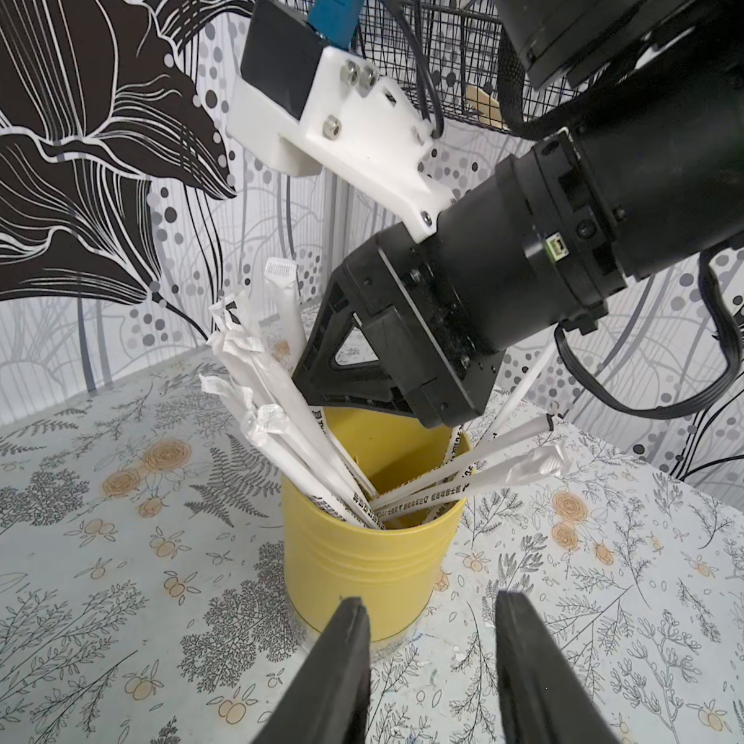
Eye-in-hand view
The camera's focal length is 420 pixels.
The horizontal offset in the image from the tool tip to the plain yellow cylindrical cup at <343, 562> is 45mm left.
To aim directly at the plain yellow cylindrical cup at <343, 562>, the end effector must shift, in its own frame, down.
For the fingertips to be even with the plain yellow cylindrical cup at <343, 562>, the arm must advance 95mm.
